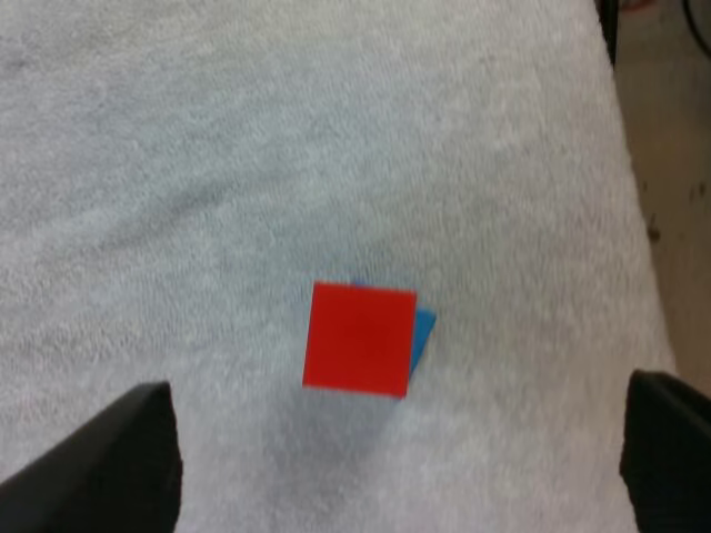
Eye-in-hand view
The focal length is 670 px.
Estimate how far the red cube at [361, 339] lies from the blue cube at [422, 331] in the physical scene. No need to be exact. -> Approximately 67 millimeters
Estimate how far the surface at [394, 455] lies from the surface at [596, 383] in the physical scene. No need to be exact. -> Approximately 102 millimeters
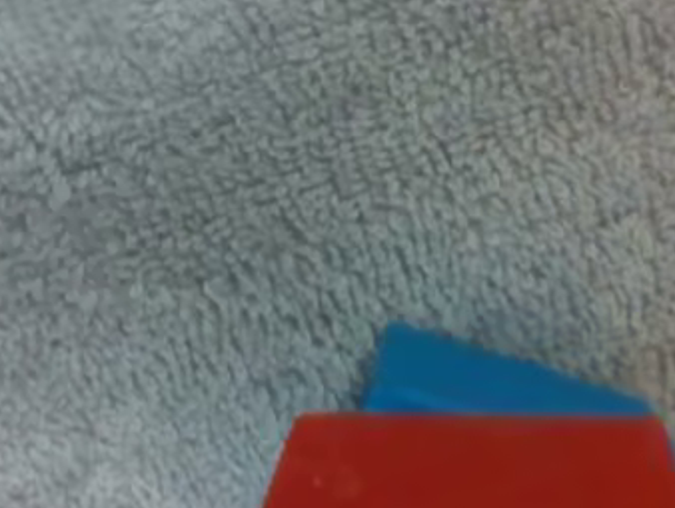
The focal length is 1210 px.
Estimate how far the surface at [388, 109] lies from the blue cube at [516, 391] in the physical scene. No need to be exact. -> Approximately 43 millimeters
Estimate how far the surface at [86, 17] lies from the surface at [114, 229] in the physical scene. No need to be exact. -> Approximately 29 millimeters
